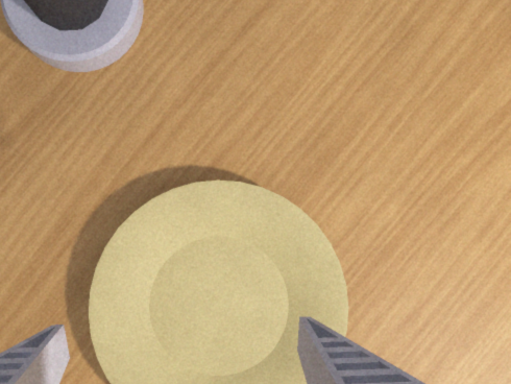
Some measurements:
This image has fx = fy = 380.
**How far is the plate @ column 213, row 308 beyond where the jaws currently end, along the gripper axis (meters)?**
0.117 meters more.

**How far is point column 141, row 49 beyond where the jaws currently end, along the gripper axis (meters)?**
0.181 meters more.

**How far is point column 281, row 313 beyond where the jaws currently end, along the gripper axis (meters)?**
0.115 meters more.

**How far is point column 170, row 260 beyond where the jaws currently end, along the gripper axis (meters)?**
0.128 meters more.

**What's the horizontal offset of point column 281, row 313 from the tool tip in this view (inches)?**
2.3 inches to the right, roughly.

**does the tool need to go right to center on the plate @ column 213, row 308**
yes

